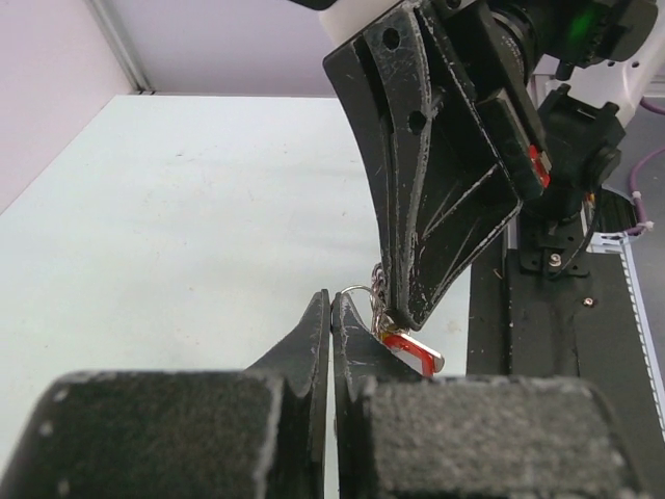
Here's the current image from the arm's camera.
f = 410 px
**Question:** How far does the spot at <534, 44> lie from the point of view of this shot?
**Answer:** 20.6 centimeters or so.

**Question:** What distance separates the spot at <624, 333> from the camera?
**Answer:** The spot at <624, 333> sits about 38.8 centimeters away.

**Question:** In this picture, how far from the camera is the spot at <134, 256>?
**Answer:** Somewhere near 54.4 centimeters.

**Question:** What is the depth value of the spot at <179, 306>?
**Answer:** I'd say 48.2 centimeters.

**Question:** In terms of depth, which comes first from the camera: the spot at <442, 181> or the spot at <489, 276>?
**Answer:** I'd say the spot at <442, 181>.

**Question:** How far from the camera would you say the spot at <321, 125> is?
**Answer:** Looks like 67.9 centimeters.

